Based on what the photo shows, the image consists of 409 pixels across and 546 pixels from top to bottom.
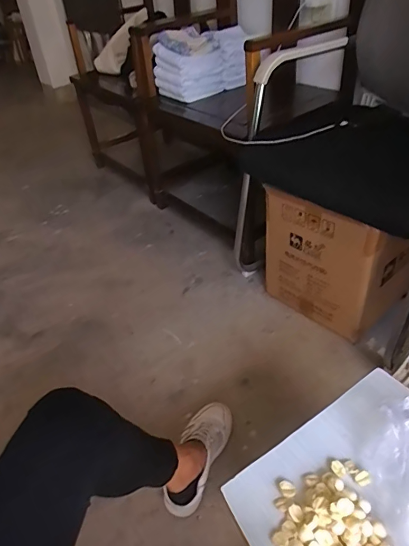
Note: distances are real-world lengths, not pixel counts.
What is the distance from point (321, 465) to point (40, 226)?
5.005ft

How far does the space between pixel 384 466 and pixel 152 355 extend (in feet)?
2.450

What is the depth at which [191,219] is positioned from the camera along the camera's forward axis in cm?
163.4

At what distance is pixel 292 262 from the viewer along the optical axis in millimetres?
1091

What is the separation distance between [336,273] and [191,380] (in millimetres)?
446

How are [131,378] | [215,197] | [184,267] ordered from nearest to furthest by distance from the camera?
1. [131,378]
2. [184,267]
3. [215,197]

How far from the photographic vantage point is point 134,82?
1.612m

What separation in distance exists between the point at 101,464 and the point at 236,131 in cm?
103.0

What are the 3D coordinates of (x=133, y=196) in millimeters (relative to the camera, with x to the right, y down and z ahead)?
(-321, -348, 1849)

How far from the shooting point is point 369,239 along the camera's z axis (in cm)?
86.8

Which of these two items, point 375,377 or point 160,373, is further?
point 160,373

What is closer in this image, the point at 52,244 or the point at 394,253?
the point at 394,253

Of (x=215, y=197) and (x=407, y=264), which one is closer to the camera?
(x=407, y=264)

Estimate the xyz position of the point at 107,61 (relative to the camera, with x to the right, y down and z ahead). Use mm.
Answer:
(-454, -983, 1891)

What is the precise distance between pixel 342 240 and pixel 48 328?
0.853 metres

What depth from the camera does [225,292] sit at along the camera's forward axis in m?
1.300

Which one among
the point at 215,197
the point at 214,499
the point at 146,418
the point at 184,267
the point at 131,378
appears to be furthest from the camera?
the point at 215,197

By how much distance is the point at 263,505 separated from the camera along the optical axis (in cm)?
44.4

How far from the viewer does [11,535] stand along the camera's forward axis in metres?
0.433

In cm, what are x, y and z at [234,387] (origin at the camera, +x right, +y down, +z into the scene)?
(7.4, 27.8, 99.1)

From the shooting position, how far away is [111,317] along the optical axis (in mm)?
1230

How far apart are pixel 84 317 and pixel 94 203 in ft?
2.324

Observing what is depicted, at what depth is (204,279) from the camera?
135.3cm
